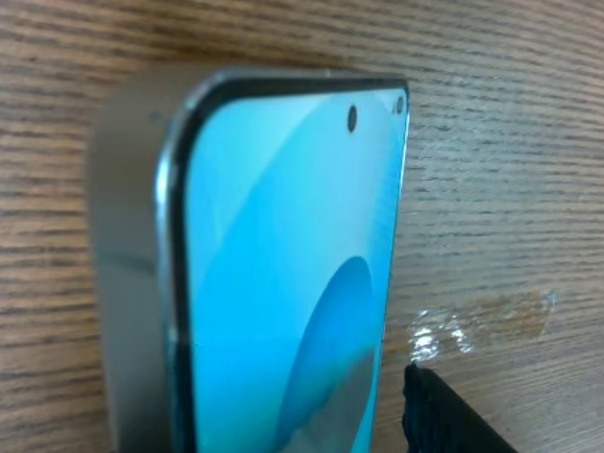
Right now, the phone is 6.1 cm from the gripper tips.
